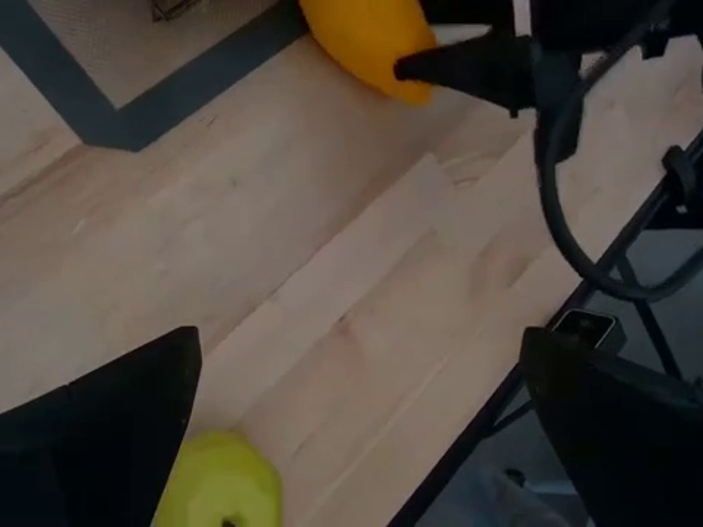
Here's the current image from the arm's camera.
The spot at (385, 53) closer than the spot at (425, 498)?
1: No
2: Yes
2
Is the distance from the camera to the spot at (404, 131) smaller than the distance from the camera to the spot at (95, 469)?
1: No
2: Yes
1
need distance the spot at (686, 334) to the spot at (418, 53)
1: 4822 millimeters
2: 2389 millimeters
3: 3394 millimeters
4: 1682 millimeters
2
So how far away from us is the spot at (642, 434) in this picture?
1: 75 millimeters
2: 123 millimeters
1
depth from camera for the spot at (686, 334)
1: 2158 millimeters
2: 3101 millimeters
1
what is distance between the spot at (404, 131) and the spot at (425, 498)
1: 288 millimeters
2: 1346 millimeters
3: 2909 millimeters
4: 622 millimeters
1
